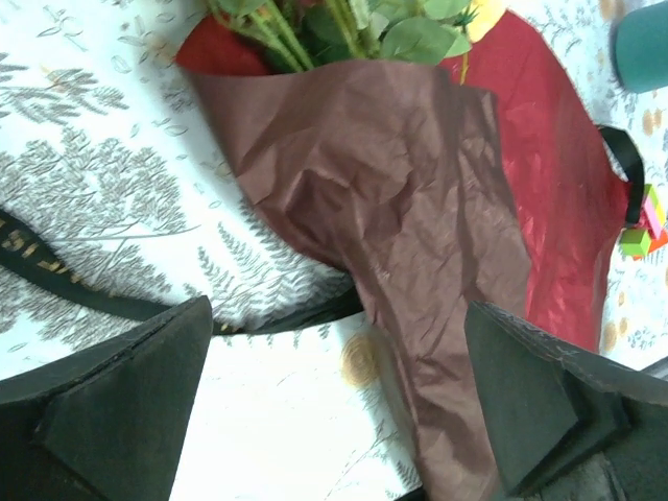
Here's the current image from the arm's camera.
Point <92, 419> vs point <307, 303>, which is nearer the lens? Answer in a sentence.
The nearer to the camera, of point <92, 419> and point <307, 303>, is point <92, 419>.

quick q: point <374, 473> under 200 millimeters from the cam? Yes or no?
no

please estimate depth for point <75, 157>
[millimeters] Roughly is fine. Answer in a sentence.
From the lens, point <75, 157> is about 211 millimeters away.

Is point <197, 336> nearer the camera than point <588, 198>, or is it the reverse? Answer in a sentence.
Between point <588, 198> and point <197, 336>, the nearer to the camera turns out to be point <197, 336>.

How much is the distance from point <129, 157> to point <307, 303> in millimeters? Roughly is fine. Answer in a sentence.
The distance of point <129, 157> from point <307, 303> is about 132 millimeters.

